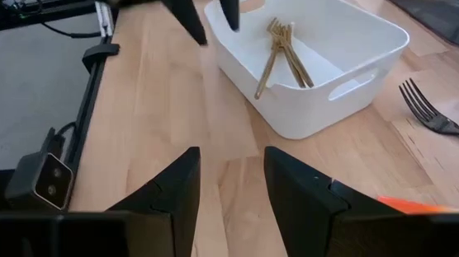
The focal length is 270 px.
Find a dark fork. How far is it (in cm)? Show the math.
Location: (437, 122)
Opposite edges: (398, 86), (456, 135)
Apparent size = √((456 - 398)² + (135 - 86)²) = 76 px
True size ≈ 7.5 cm
Depth = focal length × true size / apparent size = 270 × 7.5 / 76 = 26.6 cm
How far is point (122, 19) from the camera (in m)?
0.519
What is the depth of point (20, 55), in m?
2.088
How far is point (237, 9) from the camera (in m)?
0.200
